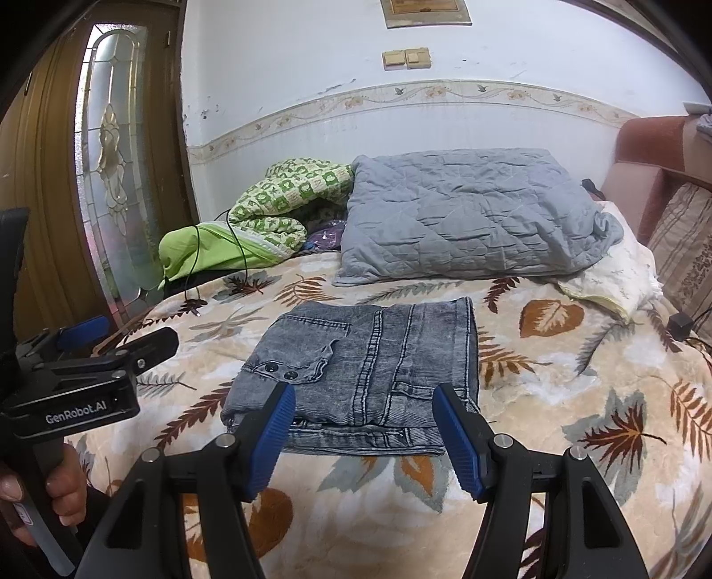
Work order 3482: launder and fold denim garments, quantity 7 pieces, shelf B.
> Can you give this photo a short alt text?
A robotic gripper reaches toward a folded grey denim garment on a bed with a leaf-patterned cover.
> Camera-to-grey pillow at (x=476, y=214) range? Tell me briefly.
About 0.484 m.
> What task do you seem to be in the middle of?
Folding clothes
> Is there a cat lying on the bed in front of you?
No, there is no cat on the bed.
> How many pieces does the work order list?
The work order lists 7 pieces.
